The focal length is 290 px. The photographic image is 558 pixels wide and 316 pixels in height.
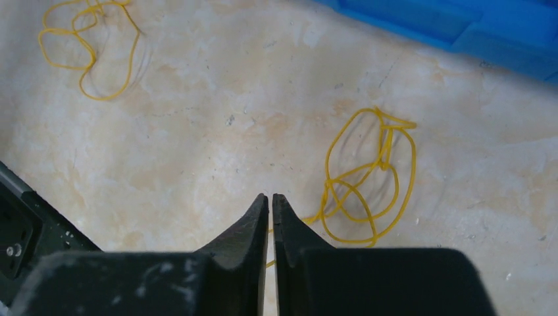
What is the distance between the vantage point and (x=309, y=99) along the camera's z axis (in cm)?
20.0

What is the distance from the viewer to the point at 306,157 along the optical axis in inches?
7.84

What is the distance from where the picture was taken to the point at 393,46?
181mm

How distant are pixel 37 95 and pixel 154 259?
380 mm

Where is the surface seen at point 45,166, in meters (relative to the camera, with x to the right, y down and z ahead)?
(-0.249, 0.007, 0.299)

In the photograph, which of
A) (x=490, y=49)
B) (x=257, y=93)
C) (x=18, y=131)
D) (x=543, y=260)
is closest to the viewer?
(x=490, y=49)

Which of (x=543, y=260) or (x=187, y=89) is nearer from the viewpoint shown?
(x=543, y=260)

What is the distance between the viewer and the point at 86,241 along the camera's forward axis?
0.274 metres

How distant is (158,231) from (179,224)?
0.080 feet

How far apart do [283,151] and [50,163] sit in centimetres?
25.9

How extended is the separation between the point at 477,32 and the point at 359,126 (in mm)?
80

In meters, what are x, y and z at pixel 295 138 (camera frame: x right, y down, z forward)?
(0.011, -0.015, 0.203)

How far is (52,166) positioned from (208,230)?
200 millimetres

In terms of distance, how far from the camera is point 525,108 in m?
0.156

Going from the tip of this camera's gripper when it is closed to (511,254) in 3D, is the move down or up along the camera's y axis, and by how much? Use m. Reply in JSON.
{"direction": "down", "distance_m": 0.032}

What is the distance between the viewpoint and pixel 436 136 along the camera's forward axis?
0.562 ft

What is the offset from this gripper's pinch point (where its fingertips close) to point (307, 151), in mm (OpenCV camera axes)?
(24, -26, 50)

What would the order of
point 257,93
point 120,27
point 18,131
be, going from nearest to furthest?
point 257,93, point 120,27, point 18,131

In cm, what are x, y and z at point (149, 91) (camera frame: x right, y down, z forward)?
(-11.6, -6.1, 25.1)

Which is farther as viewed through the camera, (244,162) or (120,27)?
(120,27)

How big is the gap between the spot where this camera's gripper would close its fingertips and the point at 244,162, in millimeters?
73

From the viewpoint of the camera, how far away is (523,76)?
157 mm

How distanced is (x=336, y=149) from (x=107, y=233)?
0.738ft

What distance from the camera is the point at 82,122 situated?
281 mm

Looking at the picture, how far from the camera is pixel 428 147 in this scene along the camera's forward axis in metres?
0.173

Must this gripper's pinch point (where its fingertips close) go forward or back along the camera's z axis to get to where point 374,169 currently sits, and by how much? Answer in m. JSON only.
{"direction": "forward", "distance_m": 0.034}

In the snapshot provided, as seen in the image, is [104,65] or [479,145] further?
[104,65]
